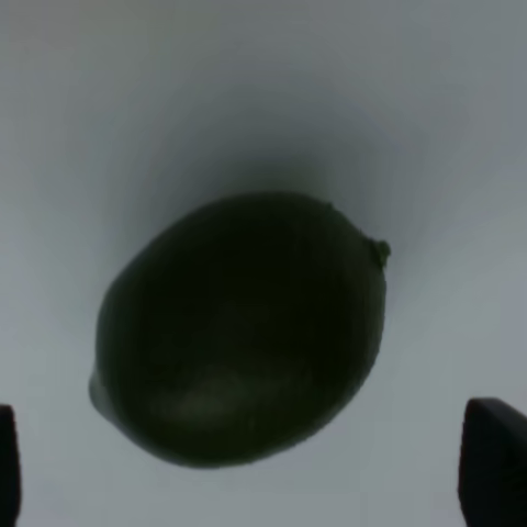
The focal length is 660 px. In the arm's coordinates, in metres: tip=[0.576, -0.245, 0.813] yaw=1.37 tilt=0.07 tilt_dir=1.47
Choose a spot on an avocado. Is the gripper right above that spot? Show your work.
Avocado: pixel (240, 326)
Spot straight below the gripper: (231, 374)
Offset right in the picture: about 0.002 m
Offset up in the picture: about 0.010 m
Picture right, in the arm's axes = (cos(yaw), sin(yaw)) = (cos(1.37), sin(1.37)) = (0.199, 0.980)
Picture up, in the arm's axes = (-sin(yaw), cos(yaw)) = (-0.980, 0.199)
Move = offset right * picture right + offset up * picture up = 0.002 * (0.199, 0.980) + 0.010 * (-0.980, 0.199) = (-0.009, 0.004) m
New position = tip + move = (0.576, -0.245) + (-0.009, 0.004) = (0.567, -0.241) m
Distance to move = sqrt((-0.009)^2 + 0.004^2) = 0.010 m
Lined up (within 0.02 m)? 0.010 < 0.02, so yes
